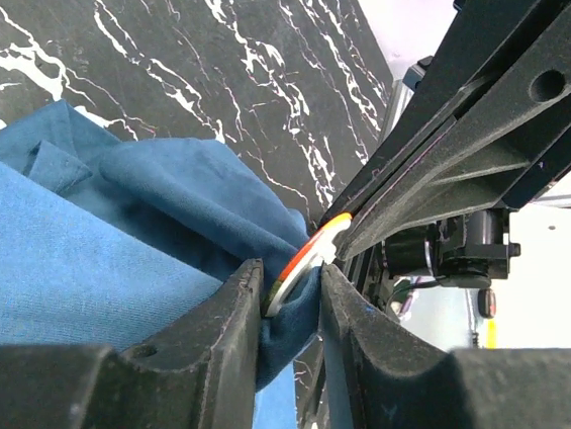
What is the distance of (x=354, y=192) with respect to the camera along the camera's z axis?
0.145 metres

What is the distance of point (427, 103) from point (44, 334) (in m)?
0.135

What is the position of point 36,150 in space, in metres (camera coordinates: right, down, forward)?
(-0.110, -0.028, 0.196)

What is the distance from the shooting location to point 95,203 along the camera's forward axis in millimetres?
216

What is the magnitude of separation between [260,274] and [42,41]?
180 millimetres

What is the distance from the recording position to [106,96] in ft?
0.823

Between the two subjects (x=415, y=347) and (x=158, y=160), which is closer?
(x=415, y=347)

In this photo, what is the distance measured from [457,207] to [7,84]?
8.34 inches

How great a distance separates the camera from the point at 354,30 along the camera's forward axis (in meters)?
0.530

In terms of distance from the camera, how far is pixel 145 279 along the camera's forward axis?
0.150m

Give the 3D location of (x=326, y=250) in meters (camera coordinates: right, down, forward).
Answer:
(0.013, 0.011, 0.138)

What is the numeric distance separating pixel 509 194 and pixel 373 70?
1.419 feet

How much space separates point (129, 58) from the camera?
266mm

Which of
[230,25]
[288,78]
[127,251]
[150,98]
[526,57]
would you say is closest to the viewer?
[526,57]

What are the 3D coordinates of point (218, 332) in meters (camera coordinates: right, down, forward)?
(-0.013, 0.023, 0.086)

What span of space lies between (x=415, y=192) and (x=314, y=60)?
33.9 cm

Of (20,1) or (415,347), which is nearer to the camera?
(415,347)

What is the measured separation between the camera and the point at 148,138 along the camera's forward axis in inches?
10.67

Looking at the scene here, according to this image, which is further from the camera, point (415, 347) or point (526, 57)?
point (526, 57)

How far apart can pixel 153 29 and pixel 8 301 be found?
214mm

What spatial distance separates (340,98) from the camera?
48.3cm

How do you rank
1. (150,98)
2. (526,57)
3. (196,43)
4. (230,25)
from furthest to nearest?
(230,25), (196,43), (150,98), (526,57)

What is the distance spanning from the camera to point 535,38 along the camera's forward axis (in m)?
0.127
